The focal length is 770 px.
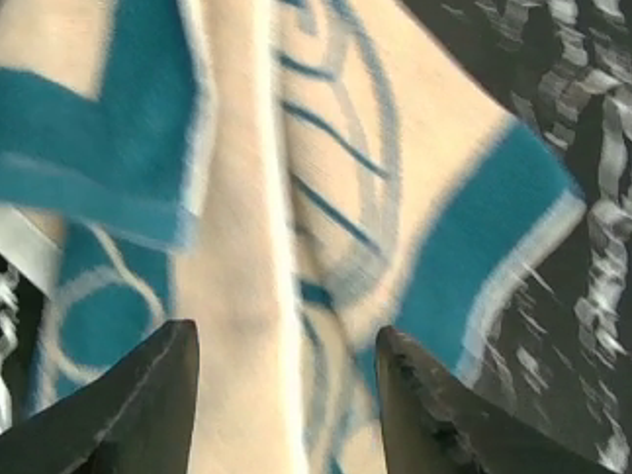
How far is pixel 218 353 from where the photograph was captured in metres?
0.31

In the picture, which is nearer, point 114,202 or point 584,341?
point 114,202

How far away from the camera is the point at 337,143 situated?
34.0 centimetres

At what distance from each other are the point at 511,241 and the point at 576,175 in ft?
0.25

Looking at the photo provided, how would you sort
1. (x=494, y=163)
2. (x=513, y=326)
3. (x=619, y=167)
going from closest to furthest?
(x=494, y=163)
(x=513, y=326)
(x=619, y=167)

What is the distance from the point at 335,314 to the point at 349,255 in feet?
0.09

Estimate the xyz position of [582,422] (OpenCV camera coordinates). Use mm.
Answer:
(144, 100, 415)

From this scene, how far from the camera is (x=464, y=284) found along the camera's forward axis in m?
0.37

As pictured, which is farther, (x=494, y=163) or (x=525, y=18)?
(x=525, y=18)

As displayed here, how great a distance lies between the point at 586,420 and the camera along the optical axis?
0.42 m

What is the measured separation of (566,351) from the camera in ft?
1.35

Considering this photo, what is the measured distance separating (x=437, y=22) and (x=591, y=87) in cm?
10.4

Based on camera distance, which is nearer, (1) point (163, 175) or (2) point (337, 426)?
(1) point (163, 175)

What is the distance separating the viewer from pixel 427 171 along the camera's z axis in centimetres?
36.3

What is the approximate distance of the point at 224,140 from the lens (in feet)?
1.00

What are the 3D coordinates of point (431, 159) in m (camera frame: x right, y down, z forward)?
(0.055, -0.037, 0.365)

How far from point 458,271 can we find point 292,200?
0.09 metres

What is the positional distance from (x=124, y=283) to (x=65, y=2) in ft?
0.37

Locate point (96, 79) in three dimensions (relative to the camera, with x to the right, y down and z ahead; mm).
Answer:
(-83, -60, 289)

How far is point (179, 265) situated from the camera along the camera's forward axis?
0.31 meters

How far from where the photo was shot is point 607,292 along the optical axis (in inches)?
16.81

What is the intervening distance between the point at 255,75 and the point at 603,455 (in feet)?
0.93

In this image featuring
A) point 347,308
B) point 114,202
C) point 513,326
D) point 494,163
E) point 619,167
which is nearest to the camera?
point 114,202
